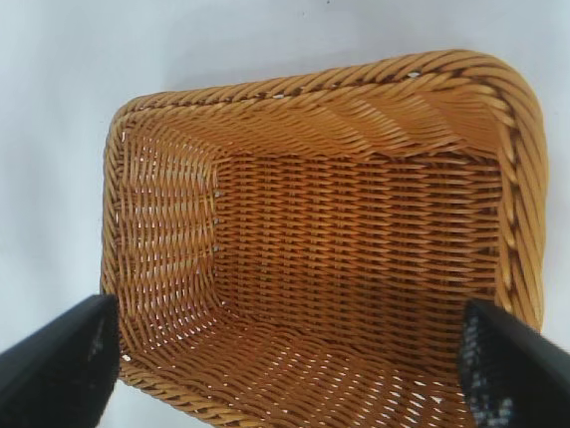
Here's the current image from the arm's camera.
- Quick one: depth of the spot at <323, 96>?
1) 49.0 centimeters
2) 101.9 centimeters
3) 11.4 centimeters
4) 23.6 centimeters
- 4)
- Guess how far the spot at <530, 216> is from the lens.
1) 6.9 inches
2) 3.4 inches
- 1)
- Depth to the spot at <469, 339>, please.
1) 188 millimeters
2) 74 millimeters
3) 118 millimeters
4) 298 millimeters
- 3)
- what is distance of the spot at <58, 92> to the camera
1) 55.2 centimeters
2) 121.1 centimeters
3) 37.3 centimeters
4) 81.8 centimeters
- 1)
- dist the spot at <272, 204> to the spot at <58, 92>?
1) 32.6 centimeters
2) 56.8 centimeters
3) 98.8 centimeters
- 1)
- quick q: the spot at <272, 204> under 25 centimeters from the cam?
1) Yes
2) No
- 2)
